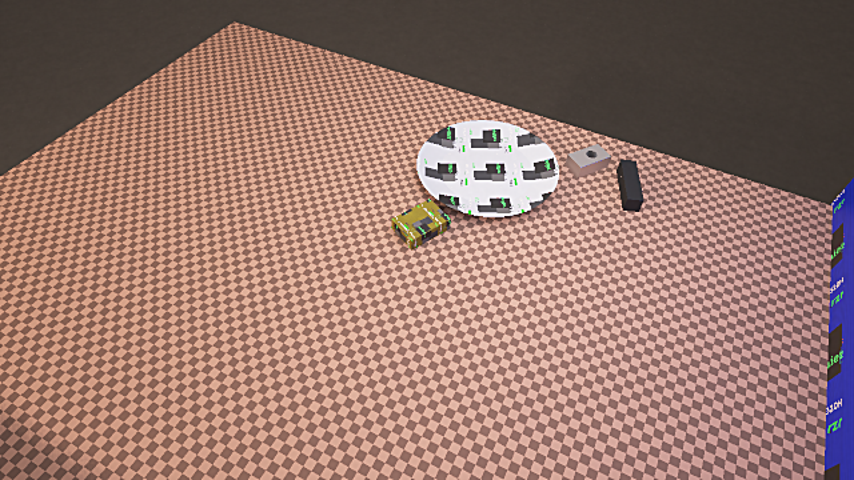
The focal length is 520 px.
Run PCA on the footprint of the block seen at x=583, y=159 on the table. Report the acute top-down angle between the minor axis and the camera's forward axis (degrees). 26
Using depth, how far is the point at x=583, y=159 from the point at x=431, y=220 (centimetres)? 32.6
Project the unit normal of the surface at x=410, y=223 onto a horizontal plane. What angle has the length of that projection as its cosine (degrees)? 90
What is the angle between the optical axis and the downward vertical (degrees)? 40
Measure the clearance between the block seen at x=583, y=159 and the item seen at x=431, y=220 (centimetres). 27.6
